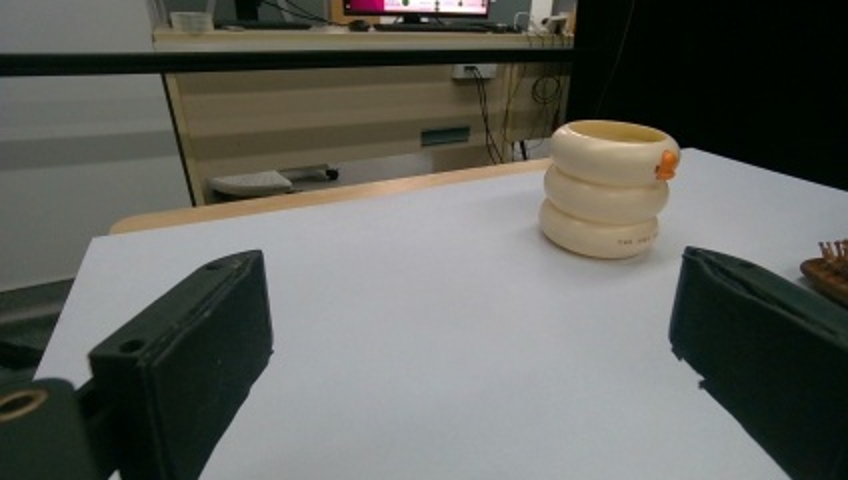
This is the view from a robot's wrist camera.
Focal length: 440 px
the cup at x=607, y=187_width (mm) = 97
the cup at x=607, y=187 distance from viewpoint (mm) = 337
